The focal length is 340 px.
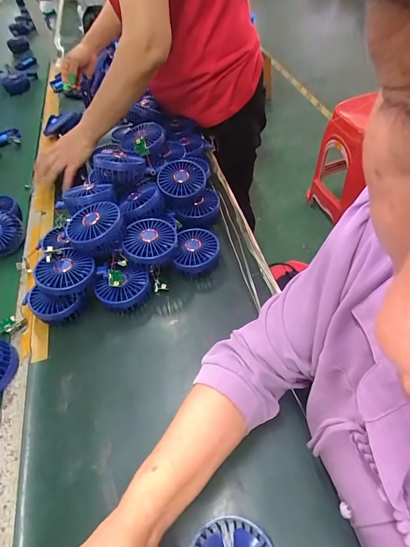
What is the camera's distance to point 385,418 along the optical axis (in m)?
0.206

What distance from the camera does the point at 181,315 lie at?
556mm

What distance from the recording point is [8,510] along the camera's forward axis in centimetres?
39.2

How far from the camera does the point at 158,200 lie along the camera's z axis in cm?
58.8

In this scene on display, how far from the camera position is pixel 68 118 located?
90.8 cm

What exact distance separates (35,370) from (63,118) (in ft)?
2.218

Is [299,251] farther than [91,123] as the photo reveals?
Yes

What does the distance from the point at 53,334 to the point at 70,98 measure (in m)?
0.743

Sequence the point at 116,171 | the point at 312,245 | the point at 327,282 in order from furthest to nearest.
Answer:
the point at 312,245 > the point at 116,171 > the point at 327,282

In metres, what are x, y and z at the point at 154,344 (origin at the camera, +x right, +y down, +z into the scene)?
(-0.078, 0.108, 0.525)

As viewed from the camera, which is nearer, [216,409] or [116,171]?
[216,409]

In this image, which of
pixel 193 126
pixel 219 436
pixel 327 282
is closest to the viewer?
pixel 327 282

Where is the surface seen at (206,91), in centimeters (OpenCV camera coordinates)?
(0.3, -40.8, 77.1)

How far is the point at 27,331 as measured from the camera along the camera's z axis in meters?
0.536

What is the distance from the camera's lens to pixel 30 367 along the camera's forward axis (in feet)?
1.656

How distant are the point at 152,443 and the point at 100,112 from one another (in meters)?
0.576

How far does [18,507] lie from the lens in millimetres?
393

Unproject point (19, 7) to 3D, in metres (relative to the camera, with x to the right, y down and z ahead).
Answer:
(-0.677, -0.971, 1.249)

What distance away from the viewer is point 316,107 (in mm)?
2171

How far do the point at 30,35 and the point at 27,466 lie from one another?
56.89 inches

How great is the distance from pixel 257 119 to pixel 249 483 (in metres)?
0.827

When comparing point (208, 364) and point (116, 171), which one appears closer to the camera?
point (208, 364)

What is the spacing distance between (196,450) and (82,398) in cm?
21.7
